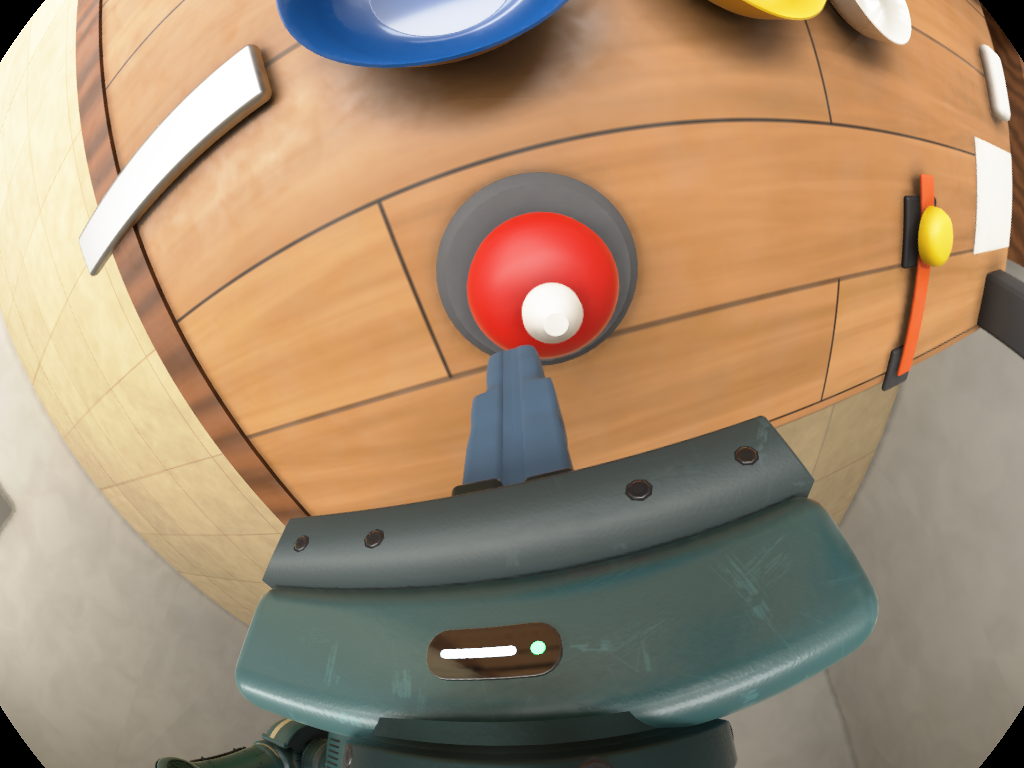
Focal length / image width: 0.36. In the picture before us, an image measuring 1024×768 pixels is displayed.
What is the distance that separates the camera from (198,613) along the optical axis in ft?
7.586

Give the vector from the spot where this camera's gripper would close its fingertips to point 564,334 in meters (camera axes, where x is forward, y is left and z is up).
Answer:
(-0.004, -0.019, 0.014)

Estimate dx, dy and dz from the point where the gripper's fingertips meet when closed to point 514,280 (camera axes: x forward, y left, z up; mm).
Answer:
(12, 1, 42)

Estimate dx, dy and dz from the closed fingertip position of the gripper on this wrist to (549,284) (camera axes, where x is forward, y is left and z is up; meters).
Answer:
(-0.004, -0.014, 0.035)

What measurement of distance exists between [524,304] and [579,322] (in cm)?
2.5

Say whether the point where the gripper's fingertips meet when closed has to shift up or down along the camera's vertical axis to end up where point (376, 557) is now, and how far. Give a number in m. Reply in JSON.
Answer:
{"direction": "down", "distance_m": 0.039}

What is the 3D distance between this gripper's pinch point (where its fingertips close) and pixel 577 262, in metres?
0.058

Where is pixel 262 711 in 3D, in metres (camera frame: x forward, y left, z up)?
(2.331, 2.987, -3.920)

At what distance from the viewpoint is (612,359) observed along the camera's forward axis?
250mm

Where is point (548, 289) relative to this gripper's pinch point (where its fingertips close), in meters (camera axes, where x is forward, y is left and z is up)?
(-0.007, -0.013, 0.032)

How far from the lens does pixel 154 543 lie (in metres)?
2.038

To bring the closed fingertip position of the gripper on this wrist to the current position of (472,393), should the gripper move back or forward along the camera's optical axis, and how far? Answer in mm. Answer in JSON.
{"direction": "forward", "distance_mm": 111}

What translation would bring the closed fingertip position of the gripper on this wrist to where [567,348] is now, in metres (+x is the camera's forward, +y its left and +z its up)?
(0.038, -0.027, 0.012)

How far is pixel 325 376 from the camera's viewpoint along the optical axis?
253 mm

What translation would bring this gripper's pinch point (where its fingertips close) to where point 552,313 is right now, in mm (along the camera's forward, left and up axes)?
(-11, -14, 21)

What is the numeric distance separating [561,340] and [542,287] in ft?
0.081

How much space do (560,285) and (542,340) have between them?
0.98 inches

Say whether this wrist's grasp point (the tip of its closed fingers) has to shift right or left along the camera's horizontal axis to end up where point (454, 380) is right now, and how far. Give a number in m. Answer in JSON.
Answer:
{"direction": "left", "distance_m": 0.043}

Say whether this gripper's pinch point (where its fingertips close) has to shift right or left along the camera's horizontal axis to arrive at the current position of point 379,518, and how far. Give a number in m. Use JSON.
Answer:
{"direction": "left", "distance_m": 0.029}

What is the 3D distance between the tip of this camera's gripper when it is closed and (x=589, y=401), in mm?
130
